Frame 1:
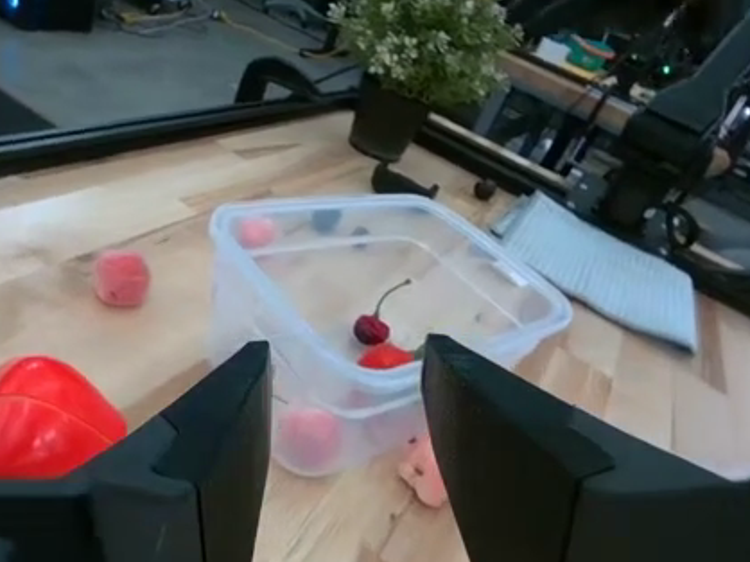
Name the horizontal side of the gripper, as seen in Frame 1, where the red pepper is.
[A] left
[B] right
[A]
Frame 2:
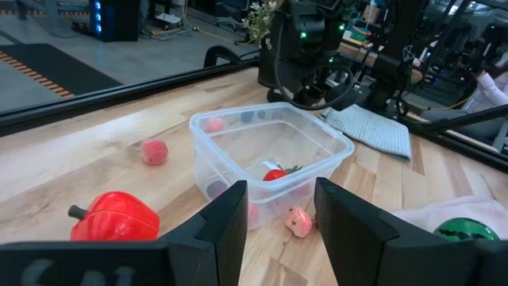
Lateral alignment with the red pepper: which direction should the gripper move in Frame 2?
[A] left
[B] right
[A]
